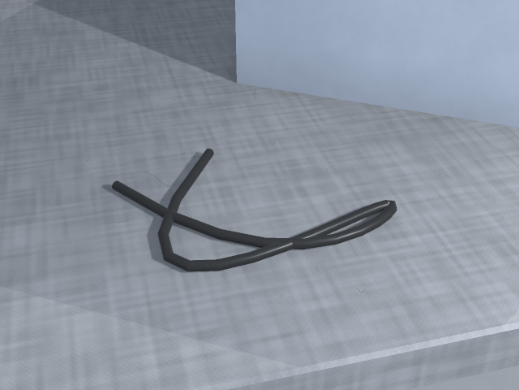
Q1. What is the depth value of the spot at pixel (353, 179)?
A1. approximately 411 millimeters

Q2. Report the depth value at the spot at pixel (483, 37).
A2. approximately 439 millimeters

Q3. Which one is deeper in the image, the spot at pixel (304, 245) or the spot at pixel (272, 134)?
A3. the spot at pixel (272, 134)

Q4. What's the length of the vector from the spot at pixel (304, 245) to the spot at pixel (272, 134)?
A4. approximately 121 millimeters

